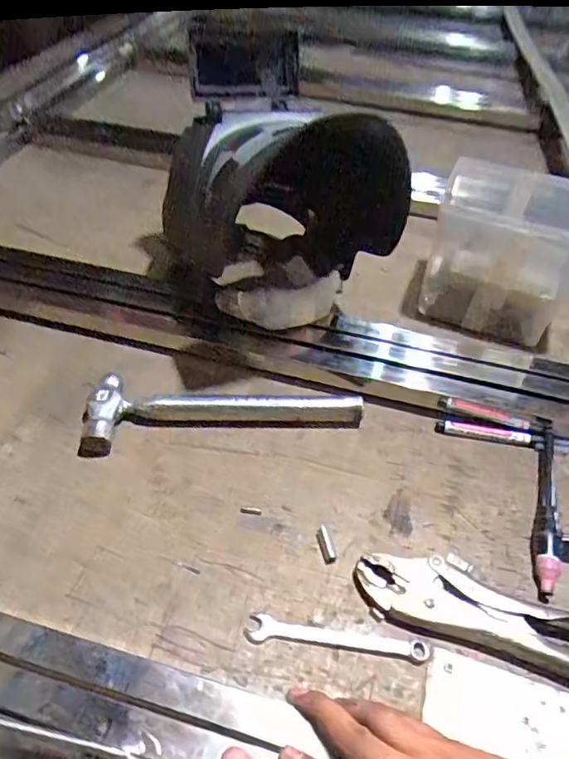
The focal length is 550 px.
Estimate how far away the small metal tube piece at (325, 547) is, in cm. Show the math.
Endpoints: (319, 527), (333, 564)
Real size ≈ 3.5 cm
Apparent size = √((333 - 319)² + (564 - 527)²) = 40 px
Depth = focal length × real size / apparent size = 550 × 3.5 / 40 = 48.1 cm
